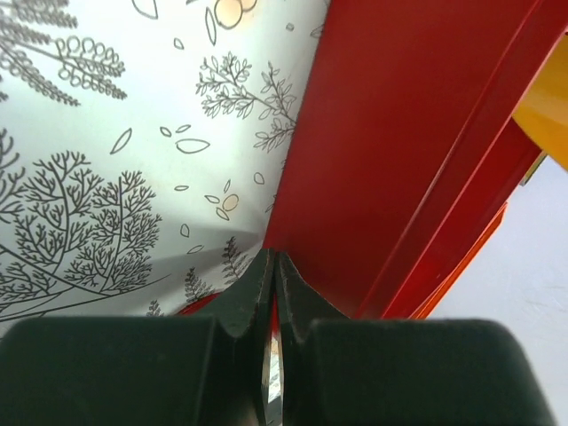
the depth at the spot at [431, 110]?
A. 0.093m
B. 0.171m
A
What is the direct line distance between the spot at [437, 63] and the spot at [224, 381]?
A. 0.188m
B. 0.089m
B
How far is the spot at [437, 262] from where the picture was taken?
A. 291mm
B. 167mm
A
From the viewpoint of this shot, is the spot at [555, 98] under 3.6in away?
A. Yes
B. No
B
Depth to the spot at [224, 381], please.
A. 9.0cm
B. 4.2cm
B
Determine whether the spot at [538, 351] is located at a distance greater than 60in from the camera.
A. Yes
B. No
B
